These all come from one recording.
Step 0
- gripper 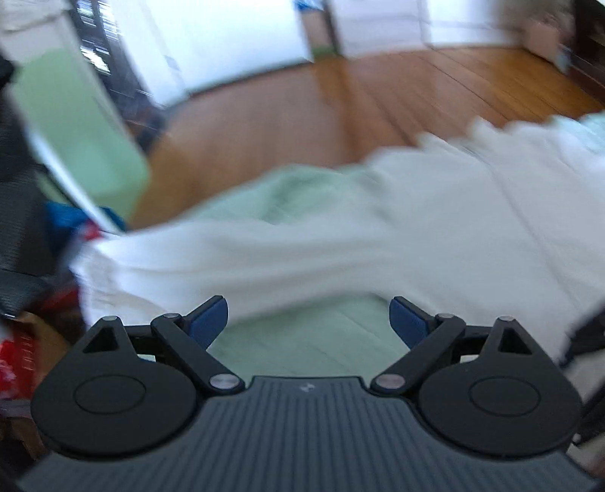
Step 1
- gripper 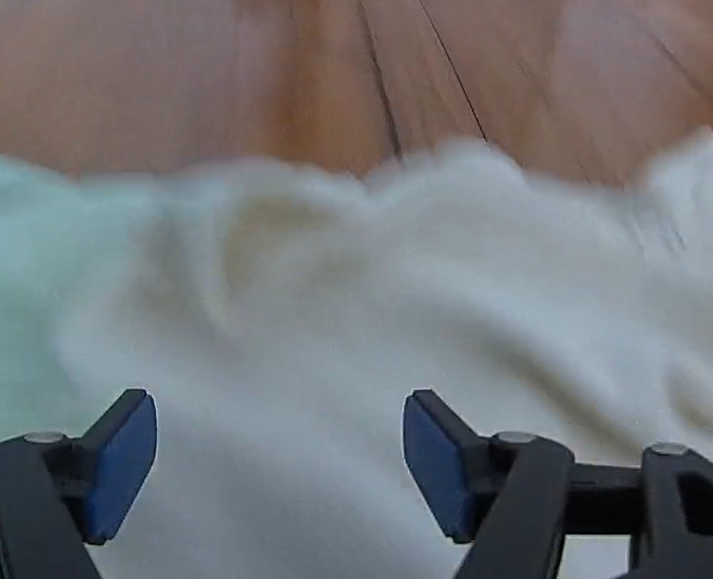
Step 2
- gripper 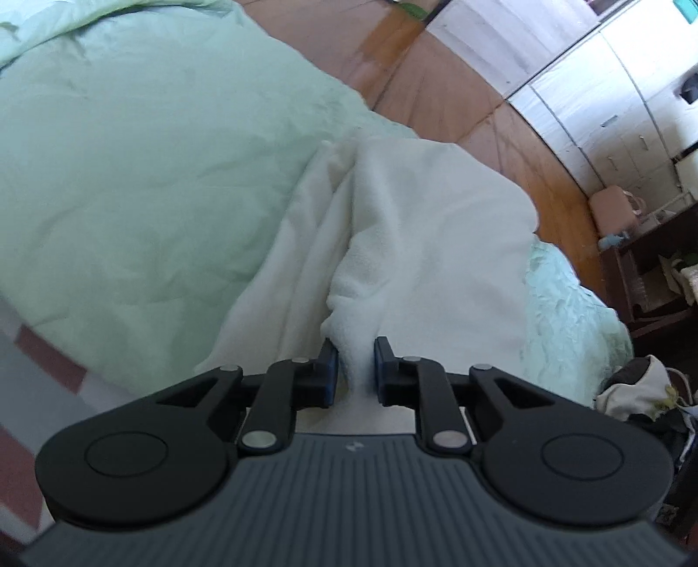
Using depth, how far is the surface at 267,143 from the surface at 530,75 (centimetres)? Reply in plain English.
They're about 127.5 centimetres apart.
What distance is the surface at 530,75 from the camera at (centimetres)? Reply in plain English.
98.5 centimetres from the camera.
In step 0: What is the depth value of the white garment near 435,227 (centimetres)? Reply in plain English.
Estimated at 34.9 centimetres.
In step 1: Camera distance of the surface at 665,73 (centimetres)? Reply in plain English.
64.1 centimetres.
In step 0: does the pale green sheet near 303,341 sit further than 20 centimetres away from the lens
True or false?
True
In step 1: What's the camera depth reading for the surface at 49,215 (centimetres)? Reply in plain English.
It's roughly 32.5 centimetres from the lens.
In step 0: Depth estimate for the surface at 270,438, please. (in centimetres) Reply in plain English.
Approximately 4.6 centimetres.
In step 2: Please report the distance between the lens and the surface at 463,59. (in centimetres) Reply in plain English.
That's 104.0 centimetres.
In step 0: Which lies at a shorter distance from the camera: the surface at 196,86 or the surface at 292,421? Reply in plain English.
Should be the surface at 292,421.
